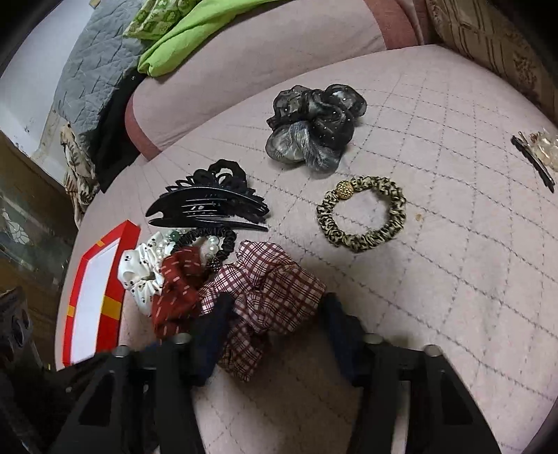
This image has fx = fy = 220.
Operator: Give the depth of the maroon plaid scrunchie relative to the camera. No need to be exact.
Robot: The maroon plaid scrunchie sits about 111 mm away.
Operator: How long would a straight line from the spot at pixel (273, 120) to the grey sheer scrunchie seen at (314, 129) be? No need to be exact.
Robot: Just about 54 mm.
